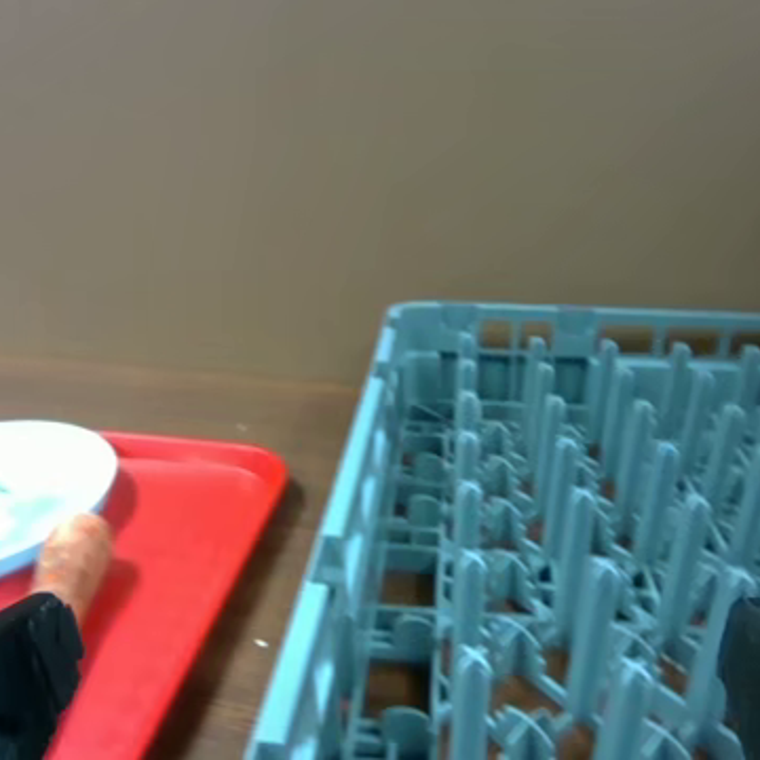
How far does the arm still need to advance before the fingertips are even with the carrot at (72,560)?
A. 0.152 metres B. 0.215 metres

B

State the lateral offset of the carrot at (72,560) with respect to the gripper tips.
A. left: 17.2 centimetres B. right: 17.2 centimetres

A

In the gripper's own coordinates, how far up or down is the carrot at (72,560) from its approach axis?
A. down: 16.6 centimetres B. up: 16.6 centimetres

A

